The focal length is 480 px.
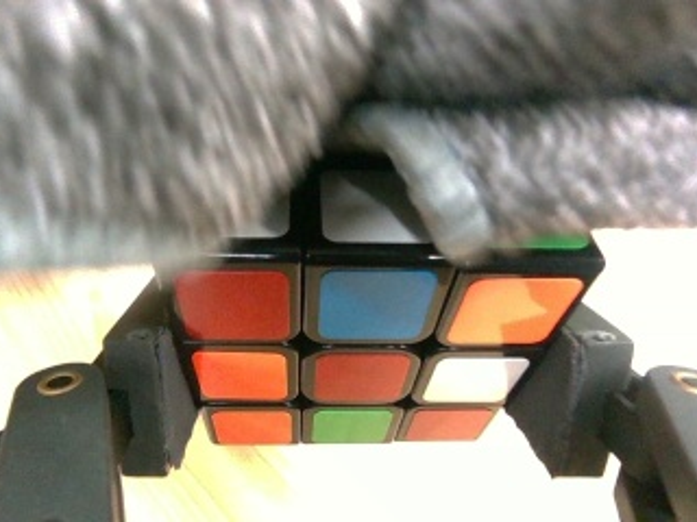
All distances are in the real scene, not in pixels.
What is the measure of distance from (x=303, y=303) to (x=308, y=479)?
0.343ft

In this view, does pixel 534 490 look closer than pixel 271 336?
No

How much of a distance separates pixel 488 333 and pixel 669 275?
0.26 metres

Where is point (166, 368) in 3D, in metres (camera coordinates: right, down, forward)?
(-0.027, 0.016, 0.069)

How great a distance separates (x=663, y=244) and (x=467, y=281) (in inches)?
11.32

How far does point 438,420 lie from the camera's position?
95mm

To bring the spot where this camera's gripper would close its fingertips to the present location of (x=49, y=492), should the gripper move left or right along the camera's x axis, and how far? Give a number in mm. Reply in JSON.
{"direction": "left", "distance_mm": 29}

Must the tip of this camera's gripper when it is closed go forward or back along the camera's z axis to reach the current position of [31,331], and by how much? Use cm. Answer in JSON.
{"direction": "forward", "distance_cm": 3.6}

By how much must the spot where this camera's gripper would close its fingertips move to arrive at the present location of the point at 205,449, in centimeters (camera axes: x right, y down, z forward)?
(-4.4, 5.3, 3.3)

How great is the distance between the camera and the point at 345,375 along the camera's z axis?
82mm

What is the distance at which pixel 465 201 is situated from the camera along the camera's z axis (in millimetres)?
72

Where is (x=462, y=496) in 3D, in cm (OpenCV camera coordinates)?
(3.8, 8.0, 16.4)

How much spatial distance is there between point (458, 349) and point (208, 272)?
1.66 inches

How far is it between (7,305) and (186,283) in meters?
0.13

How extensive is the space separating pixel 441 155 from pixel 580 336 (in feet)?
0.11

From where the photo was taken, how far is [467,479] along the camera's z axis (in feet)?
0.55

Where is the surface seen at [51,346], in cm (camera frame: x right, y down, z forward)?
(-9.9, 2.9, 14.8)

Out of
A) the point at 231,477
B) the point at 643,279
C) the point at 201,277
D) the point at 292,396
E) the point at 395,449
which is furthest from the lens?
the point at 643,279

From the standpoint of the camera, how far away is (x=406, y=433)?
0.321 ft

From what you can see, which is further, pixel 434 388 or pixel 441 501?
pixel 441 501

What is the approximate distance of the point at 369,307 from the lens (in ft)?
0.23

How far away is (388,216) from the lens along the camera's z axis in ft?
0.22

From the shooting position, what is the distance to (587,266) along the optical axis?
0.07 metres

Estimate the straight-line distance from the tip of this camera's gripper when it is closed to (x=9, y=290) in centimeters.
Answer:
12.3

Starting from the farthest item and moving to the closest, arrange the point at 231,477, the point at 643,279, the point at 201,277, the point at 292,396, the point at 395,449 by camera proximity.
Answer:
the point at 643,279 > the point at 395,449 > the point at 231,477 > the point at 292,396 > the point at 201,277

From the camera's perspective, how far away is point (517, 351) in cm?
8.0

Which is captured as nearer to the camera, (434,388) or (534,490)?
(434,388)
